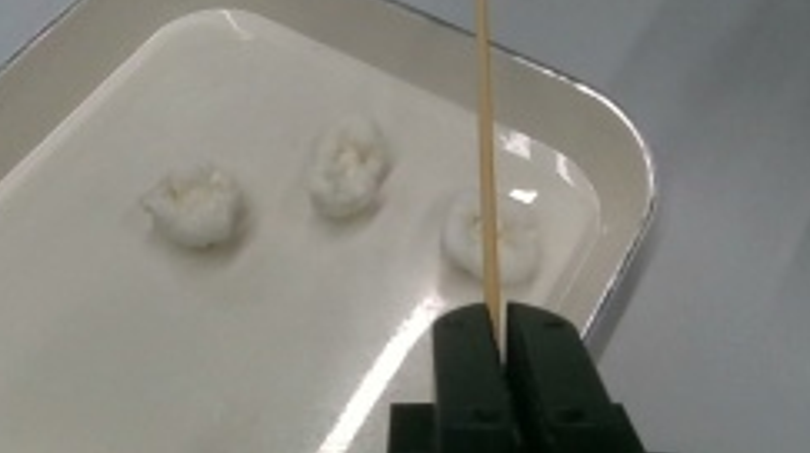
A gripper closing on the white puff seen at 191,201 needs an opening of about 2.0 cm.
